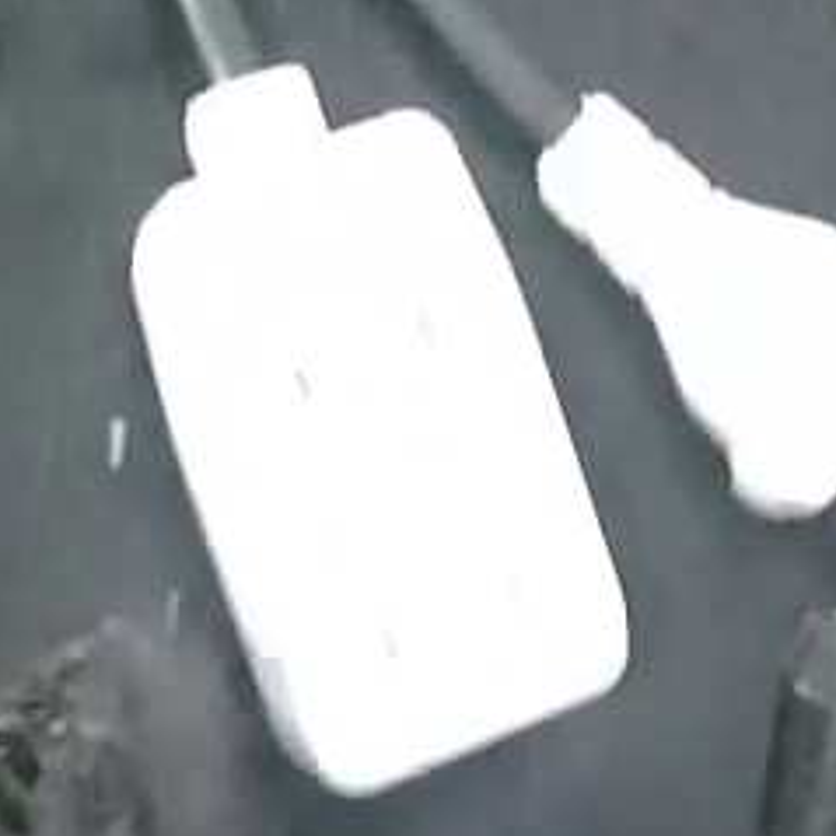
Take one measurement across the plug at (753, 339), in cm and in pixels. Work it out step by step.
Physical size ≈ 2.3 cm
Opposite edges: (704, 432), (817, 222)
Apparent size = √((817 - 704)² + (432 - 222)²) = 238 px
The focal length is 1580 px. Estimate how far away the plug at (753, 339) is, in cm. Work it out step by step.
Depth = focal length × physical size / apparent size = 1580 × 2.3 / 238 = 15.3 cm
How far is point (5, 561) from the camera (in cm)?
14.7
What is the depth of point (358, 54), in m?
0.150
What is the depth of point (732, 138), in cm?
15.8
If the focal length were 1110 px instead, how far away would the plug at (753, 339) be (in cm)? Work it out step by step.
Depth = focal length × physical size / apparent size = 1110 × 2.3 / 238 = 10.7 cm
